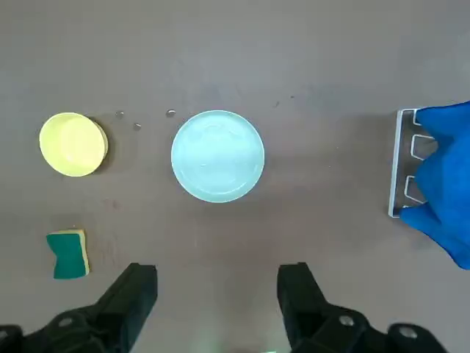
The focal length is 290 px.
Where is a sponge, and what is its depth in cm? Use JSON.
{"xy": [68, 254], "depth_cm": 59.8}
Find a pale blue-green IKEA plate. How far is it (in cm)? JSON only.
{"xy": [218, 154], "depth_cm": 57.5}
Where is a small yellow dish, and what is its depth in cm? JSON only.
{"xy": [72, 143], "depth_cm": 55.6}
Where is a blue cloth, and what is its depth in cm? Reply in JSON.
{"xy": [440, 177], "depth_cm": 45.1}
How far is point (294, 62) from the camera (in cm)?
54.2
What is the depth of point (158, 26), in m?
0.521
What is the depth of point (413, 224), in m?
0.537
